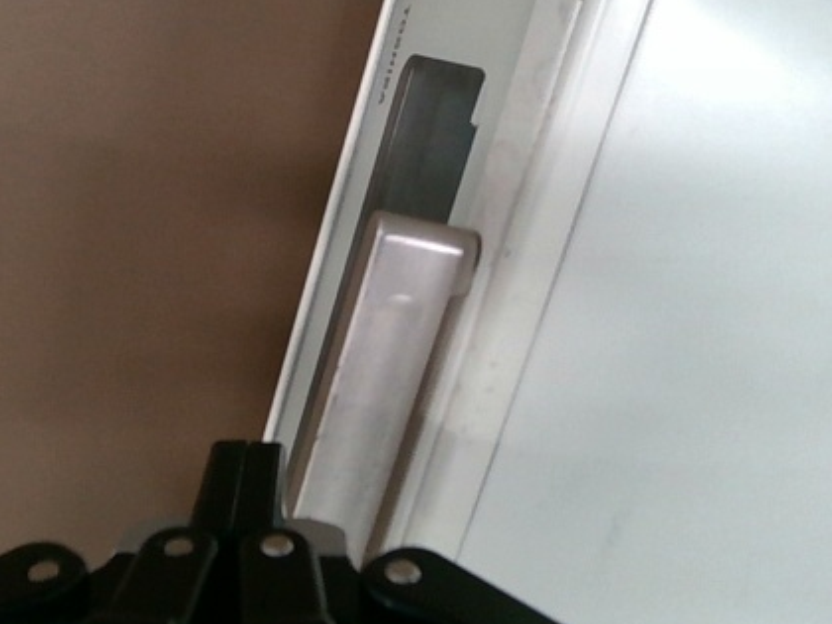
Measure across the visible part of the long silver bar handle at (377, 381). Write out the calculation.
Physical size ≈ 2.6 cm
Edges: (322, 362), (417, 396)
Size in the image = √((417 − 322)² + (396 − 362)²) = 101 px
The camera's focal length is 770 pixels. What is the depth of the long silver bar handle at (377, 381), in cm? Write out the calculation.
Distance = focal length × physical size ÷ size in the image = 770 × 2.6 ÷ 101 = 19.8 cm
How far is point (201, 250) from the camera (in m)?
0.38
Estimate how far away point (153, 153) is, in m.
0.36
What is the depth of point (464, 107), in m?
0.22
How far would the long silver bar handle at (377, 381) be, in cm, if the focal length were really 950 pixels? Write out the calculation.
Distance = focal length × physical size ÷ size in the image = 950 × 2.6 ÷ 101 = 24.5 cm
